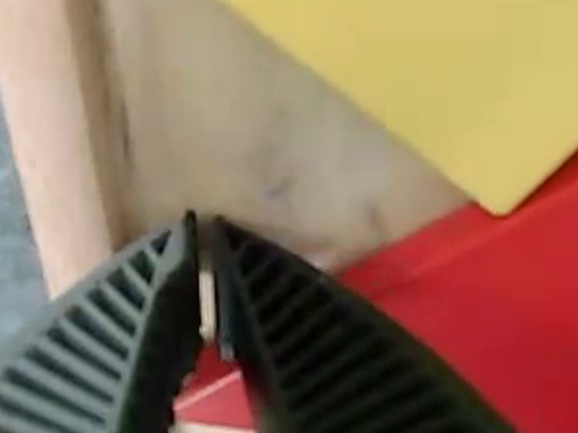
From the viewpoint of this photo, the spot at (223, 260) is 11cm away.
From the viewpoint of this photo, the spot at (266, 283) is 11cm away.
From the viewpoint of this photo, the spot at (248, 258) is 11cm away.
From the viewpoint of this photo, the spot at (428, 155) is 11cm away.
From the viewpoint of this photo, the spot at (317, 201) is 12cm away.
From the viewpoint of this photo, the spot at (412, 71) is 10cm away.
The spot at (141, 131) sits 11cm from the camera.
